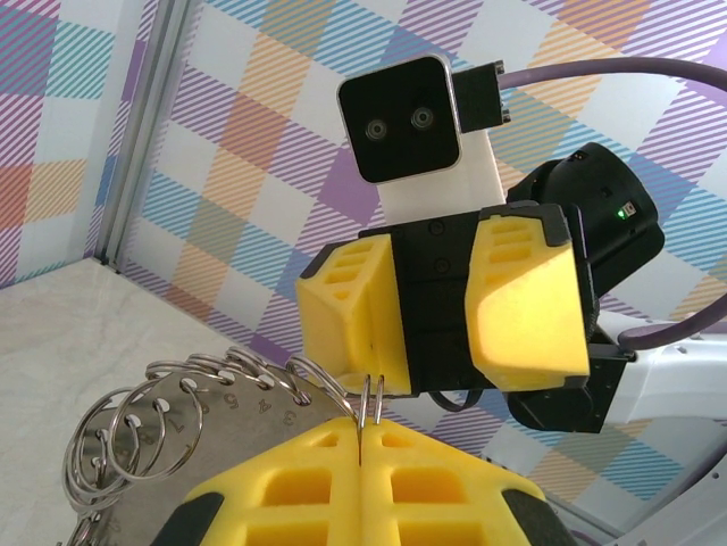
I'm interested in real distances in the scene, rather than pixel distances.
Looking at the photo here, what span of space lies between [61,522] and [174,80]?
1.913ft

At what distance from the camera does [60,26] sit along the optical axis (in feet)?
1.634

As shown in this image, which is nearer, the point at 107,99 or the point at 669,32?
the point at 669,32

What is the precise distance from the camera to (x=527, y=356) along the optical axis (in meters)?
0.101

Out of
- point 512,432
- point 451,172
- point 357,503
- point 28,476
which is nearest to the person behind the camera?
point 357,503

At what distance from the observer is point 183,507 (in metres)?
0.061

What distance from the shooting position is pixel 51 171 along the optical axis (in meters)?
0.589

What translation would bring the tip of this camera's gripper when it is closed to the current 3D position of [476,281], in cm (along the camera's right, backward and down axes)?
(2.8, -1.3, -3.3)

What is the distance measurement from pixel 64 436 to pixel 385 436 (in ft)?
1.666

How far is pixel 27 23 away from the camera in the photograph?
1.522ft

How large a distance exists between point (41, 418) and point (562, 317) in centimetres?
54.1

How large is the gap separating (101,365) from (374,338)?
21.55 inches

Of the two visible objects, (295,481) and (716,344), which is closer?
(295,481)

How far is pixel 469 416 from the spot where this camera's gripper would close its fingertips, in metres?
0.706

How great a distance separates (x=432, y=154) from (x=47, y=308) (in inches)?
24.37

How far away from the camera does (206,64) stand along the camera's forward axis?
0.658m

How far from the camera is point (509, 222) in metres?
0.145

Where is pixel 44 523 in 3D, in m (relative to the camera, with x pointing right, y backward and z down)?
(-0.273, -0.386, 0.218)

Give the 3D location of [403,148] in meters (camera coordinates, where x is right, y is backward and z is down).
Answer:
(0.019, -0.177, -0.050)

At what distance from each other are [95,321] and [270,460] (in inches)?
25.35

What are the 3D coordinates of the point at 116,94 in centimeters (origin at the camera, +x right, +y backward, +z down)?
(-34.2, -62.8, -25.5)

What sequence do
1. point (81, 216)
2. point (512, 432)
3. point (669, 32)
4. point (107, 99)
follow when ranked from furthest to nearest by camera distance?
1. point (512, 432)
2. point (81, 216)
3. point (107, 99)
4. point (669, 32)

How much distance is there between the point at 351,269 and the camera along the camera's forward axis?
142 millimetres

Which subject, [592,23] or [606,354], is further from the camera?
[592,23]

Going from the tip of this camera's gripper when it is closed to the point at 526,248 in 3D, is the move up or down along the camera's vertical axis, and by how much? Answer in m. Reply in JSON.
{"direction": "up", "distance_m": 0.042}

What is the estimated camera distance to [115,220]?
74.5cm

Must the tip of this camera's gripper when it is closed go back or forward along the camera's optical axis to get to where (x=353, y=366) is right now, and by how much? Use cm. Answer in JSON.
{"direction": "forward", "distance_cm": 1.7}
